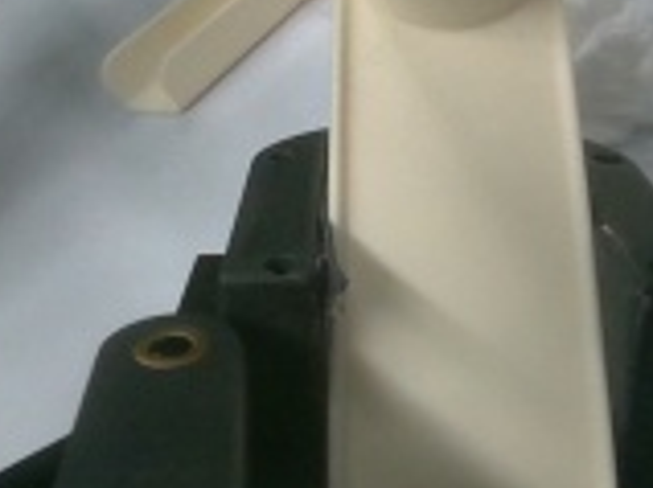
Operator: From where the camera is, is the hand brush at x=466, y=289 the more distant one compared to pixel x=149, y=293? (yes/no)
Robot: No
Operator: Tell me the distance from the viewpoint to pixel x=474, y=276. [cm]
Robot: 8.6
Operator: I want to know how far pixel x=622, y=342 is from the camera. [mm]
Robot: 82
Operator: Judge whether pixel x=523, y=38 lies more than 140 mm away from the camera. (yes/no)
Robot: No
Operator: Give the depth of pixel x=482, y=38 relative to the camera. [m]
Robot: 0.100
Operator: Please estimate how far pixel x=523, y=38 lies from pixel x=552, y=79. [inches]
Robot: 0.3
